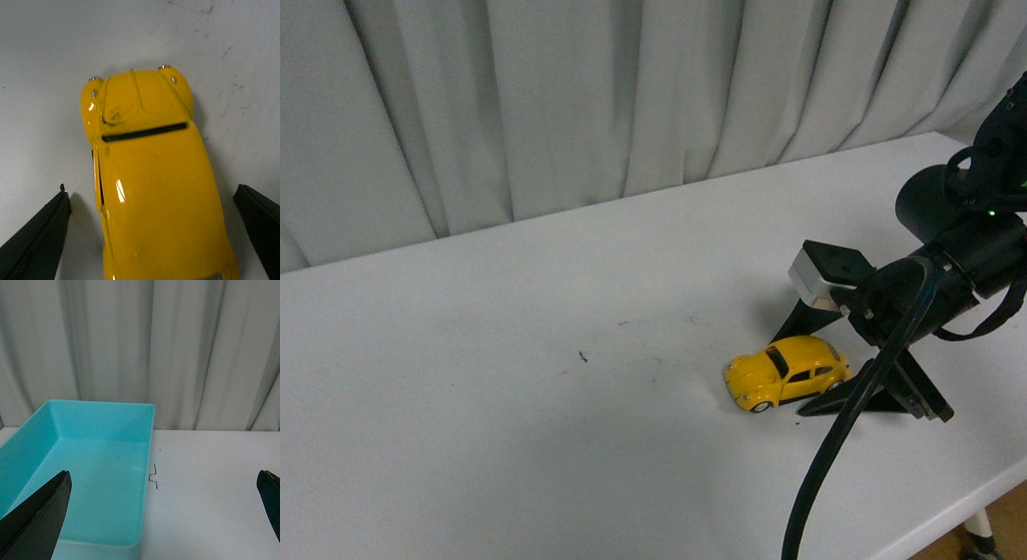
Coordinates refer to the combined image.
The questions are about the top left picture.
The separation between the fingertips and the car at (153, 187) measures 2.3 cm.
